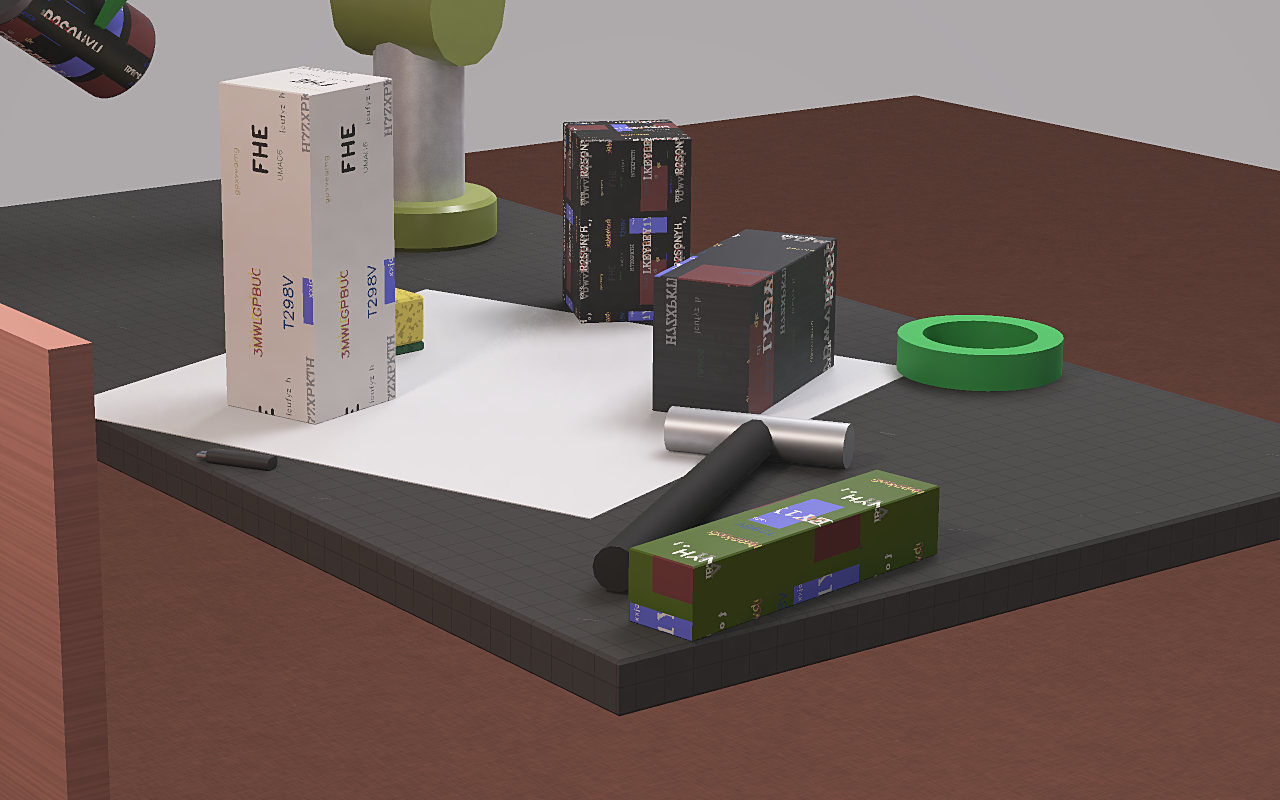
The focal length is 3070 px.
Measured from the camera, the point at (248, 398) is 1.91 metres away.
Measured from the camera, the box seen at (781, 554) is 1.55 metres away.
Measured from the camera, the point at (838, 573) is 1.59 metres away.
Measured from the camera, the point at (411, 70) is 2.34 metres away.
